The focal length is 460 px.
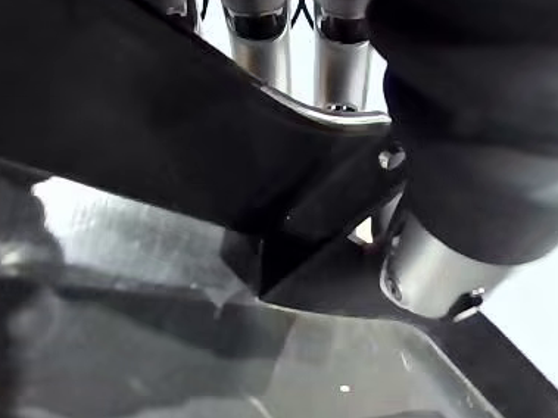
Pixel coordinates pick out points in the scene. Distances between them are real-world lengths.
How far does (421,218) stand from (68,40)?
0.082m

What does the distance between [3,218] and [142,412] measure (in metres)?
0.074

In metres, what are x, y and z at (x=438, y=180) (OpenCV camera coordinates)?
(0.028, -0.005, 0.080)

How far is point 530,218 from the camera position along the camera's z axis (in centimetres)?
7.5

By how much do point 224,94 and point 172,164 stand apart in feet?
0.085

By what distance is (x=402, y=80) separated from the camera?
7.3 centimetres

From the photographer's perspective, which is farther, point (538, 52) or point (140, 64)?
point (140, 64)

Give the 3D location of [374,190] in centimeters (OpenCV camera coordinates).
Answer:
(2.6, -0.5, 12.2)

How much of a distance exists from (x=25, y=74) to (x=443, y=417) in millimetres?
205

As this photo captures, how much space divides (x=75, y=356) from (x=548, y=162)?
0.439 ft

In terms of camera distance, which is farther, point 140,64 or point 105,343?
point 105,343

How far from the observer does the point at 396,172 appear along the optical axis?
0.392 ft

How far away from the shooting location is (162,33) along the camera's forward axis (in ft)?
0.327

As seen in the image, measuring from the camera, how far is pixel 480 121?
0.065 m

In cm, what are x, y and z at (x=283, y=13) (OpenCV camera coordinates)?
(0.1, -5.4, 12.9)

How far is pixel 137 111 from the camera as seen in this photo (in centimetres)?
11.5

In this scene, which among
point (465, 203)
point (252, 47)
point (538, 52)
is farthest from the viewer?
point (252, 47)

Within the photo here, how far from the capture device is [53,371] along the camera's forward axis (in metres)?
0.135

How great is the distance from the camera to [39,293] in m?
0.144

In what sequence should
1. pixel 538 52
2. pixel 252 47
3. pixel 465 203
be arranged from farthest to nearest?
pixel 252 47 → pixel 465 203 → pixel 538 52

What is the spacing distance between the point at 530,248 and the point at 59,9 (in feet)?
0.330

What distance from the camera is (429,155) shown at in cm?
7.7
